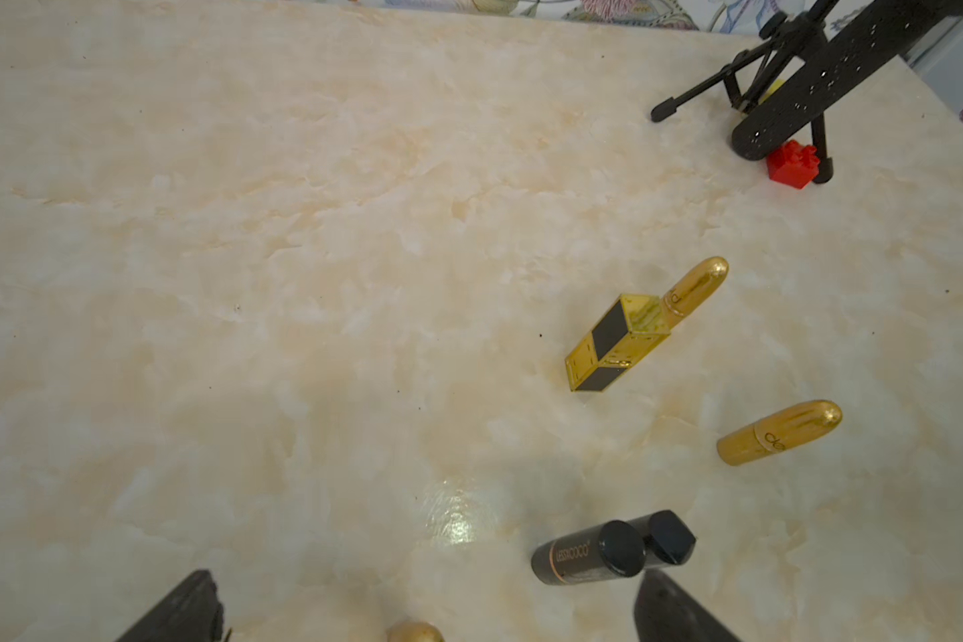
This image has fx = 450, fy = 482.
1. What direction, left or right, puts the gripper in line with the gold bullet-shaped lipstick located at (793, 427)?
right
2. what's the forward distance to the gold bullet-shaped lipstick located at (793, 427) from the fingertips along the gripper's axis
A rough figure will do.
13 cm
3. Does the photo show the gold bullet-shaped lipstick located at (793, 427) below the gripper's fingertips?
no
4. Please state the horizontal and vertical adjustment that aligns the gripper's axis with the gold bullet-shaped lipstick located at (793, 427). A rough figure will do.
20 cm to the right, 6 cm down
